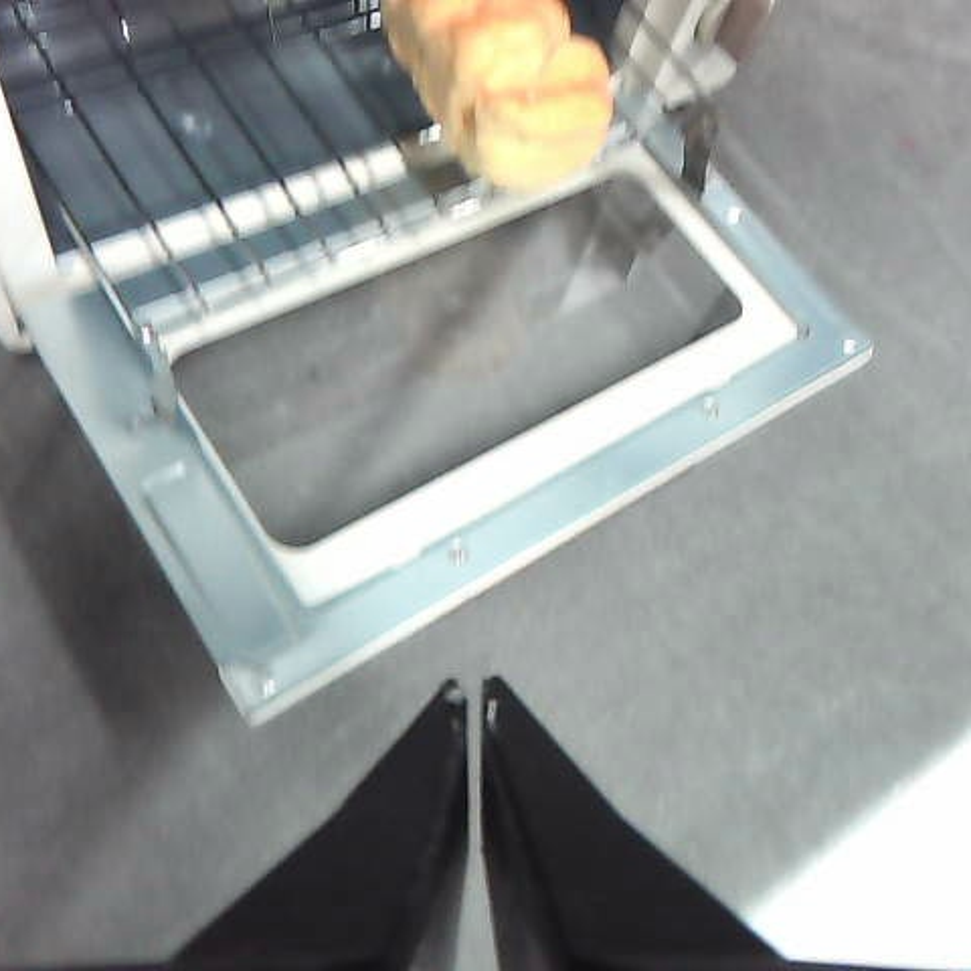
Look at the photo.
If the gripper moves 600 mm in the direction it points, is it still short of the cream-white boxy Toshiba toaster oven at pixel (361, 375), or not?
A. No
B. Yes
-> A
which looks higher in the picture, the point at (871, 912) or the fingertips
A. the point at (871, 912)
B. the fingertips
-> B
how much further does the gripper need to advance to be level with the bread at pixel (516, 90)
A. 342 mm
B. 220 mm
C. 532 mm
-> B
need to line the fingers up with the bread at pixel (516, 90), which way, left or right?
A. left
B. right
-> B
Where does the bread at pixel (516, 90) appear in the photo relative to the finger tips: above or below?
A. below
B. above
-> B
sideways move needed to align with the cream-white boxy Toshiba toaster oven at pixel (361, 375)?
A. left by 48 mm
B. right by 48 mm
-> A
